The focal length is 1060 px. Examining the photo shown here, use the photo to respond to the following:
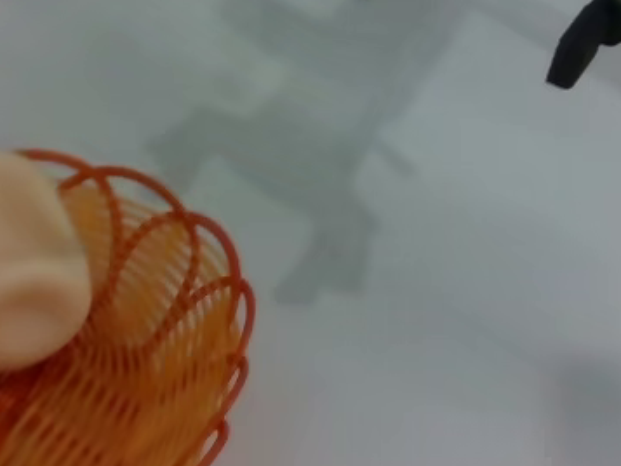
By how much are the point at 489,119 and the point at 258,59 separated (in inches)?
4.80

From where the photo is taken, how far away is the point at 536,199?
497 millimetres

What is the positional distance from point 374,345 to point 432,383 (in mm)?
24

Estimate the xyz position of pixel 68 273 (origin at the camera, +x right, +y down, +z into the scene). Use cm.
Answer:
(-6.8, 1.2, 29.7)

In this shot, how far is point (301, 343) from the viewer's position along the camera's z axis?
0.374 meters

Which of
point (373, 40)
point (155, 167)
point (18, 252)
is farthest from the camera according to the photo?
point (373, 40)

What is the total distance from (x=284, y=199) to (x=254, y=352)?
85 millimetres

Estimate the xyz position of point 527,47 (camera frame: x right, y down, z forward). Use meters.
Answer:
(0.122, -0.105, 0.608)

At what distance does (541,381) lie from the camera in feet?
1.341

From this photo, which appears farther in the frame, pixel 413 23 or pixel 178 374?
pixel 413 23

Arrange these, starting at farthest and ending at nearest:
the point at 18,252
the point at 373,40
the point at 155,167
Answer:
the point at 373,40 > the point at 155,167 > the point at 18,252

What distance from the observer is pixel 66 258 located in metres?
0.299

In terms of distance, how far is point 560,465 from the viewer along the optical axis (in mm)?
382

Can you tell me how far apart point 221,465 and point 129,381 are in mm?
37

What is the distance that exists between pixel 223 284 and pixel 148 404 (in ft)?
0.145

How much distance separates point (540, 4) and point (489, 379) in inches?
12.95

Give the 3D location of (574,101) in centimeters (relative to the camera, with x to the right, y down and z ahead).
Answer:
(14.0, -7.1, 58.1)

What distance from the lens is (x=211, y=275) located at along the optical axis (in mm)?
340

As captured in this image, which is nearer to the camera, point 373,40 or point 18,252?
point 18,252

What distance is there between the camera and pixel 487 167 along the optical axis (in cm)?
50.2

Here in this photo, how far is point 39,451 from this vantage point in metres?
0.289

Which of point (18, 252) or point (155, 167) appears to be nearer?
point (18, 252)

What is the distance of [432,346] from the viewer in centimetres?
39.9
